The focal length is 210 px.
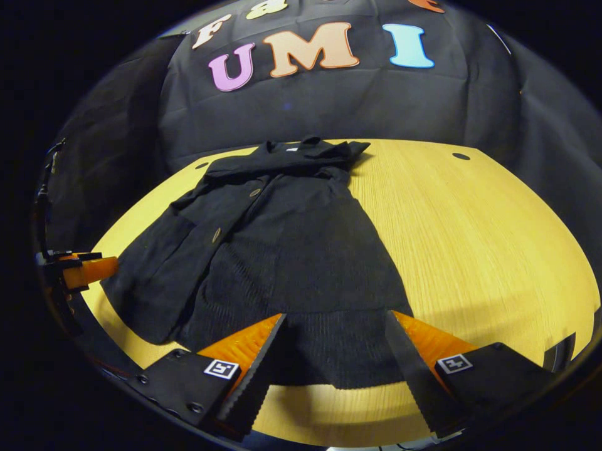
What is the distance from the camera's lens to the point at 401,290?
0.146m

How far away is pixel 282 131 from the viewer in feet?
2.557

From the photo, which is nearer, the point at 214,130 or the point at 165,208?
the point at 165,208

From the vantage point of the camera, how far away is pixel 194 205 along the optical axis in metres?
0.348

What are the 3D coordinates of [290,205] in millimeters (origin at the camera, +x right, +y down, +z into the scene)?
(-15, -32, 291)

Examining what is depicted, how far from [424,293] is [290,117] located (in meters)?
0.830

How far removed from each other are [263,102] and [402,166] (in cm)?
68.1

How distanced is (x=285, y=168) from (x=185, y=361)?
35.2 centimetres

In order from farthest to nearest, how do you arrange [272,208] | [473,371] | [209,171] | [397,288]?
[209,171]
[272,208]
[397,288]
[473,371]

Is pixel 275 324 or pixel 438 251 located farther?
pixel 438 251

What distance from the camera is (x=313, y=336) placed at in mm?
130

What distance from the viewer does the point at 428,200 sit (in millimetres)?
251

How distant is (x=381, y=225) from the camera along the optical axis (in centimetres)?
22.5

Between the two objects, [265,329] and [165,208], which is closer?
[265,329]

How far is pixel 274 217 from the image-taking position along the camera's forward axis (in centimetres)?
27.2

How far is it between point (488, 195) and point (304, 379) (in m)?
0.384

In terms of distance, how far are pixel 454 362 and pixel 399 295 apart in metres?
0.096

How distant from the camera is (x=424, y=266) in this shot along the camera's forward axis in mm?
163

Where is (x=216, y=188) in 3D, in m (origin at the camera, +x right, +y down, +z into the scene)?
(-0.172, -0.088, 0.390)

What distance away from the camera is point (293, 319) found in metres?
0.146

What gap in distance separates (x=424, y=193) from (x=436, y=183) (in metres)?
0.052

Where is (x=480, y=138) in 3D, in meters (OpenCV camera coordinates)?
(0.642, -0.404, 0.487)

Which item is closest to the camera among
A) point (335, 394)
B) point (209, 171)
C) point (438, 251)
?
point (335, 394)
